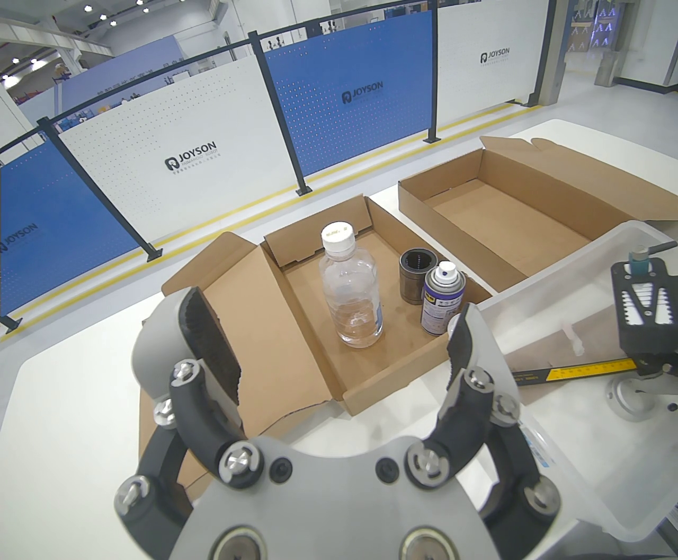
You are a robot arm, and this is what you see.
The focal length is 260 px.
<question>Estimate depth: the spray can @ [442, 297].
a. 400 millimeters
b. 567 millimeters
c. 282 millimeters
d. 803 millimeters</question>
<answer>c.</answer>
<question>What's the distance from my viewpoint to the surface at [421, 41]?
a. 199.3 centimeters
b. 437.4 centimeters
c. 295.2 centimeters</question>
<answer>a.</answer>
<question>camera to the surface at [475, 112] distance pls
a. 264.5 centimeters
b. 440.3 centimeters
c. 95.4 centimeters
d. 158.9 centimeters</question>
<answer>a.</answer>
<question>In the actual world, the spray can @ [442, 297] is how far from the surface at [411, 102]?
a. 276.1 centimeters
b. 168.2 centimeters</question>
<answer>a.</answer>
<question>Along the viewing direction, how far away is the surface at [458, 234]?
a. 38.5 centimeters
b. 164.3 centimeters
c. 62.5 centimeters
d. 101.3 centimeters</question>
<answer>a.</answer>
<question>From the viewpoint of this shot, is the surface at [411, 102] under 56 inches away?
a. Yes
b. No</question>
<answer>b.</answer>
